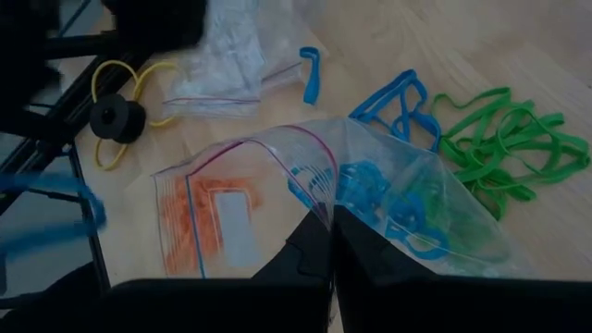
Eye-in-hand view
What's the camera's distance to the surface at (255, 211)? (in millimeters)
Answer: 336 mm
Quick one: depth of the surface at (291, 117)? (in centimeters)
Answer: 34.0 cm
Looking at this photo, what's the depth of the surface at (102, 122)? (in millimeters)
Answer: 426 mm
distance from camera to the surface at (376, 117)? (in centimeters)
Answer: 29.7 cm
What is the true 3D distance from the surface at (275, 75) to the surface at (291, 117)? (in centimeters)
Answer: 5.9 cm
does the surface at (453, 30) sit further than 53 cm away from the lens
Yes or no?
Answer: no
